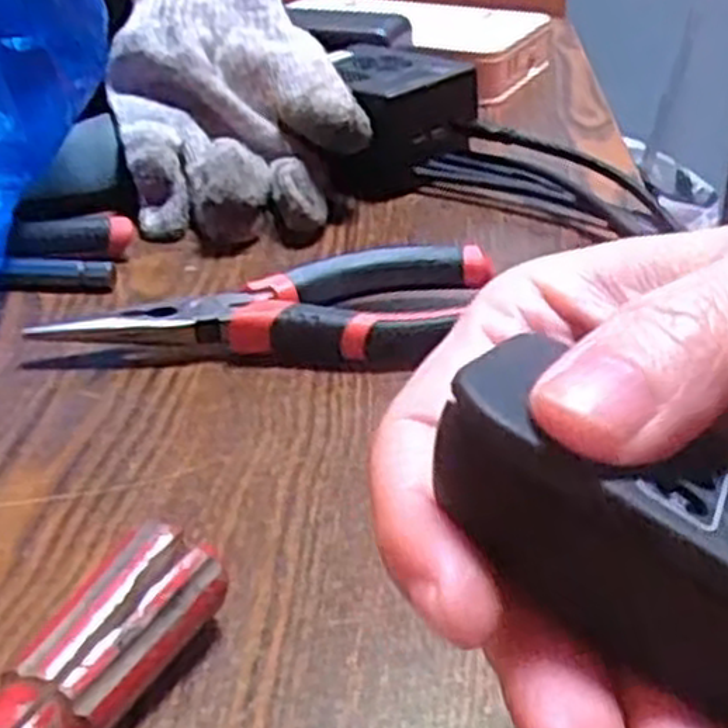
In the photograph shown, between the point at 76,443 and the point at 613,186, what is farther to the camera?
the point at 613,186

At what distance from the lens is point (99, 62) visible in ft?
1.395

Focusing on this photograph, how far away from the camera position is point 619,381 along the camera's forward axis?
11.7 cm

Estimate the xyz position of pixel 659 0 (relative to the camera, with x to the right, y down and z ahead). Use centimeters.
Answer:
(45.1, -55.4, 156.0)

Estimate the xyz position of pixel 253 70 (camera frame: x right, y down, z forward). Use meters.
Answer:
(-0.051, -0.136, 0.485)

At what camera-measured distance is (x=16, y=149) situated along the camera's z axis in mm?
396

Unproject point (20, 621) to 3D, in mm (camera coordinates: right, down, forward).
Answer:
(-81, 61, 246)

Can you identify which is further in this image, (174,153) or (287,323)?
(174,153)

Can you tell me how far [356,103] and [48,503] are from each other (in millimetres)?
238

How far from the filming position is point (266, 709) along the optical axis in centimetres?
22.1

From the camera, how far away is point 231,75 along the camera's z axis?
1.592 ft

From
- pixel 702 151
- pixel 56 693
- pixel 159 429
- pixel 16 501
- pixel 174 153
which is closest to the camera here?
pixel 56 693

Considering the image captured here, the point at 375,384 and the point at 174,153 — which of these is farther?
the point at 174,153

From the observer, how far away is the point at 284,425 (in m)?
0.317

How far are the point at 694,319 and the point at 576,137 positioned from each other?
0.472 meters

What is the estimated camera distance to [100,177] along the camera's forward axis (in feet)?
1.570

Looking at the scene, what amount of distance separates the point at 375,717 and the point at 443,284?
0.645ft

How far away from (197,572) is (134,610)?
1.7cm

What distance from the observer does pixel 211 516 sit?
0.921ft

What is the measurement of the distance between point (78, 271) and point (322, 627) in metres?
0.212

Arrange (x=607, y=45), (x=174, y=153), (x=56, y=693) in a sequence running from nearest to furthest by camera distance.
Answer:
(x=56, y=693), (x=174, y=153), (x=607, y=45)

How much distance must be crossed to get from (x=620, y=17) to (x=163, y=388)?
137.9 centimetres

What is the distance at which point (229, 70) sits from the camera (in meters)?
0.486
